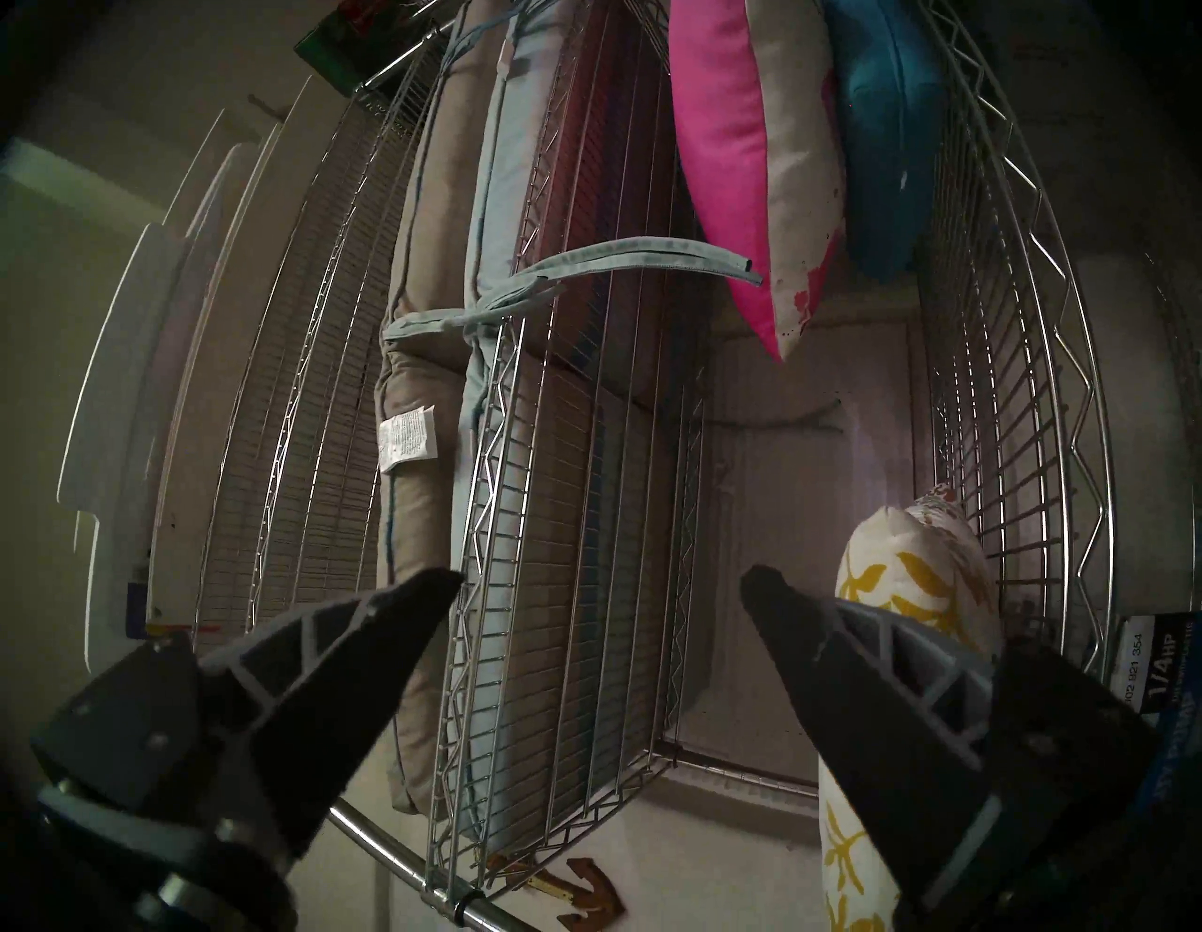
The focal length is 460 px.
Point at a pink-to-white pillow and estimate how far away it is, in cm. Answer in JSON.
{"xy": [753, 73], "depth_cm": 31.8}
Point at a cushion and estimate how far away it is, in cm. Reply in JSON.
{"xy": [886, 66], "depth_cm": 28.0}
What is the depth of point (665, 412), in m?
0.67
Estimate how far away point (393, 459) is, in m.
0.43
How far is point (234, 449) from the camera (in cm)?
68.9
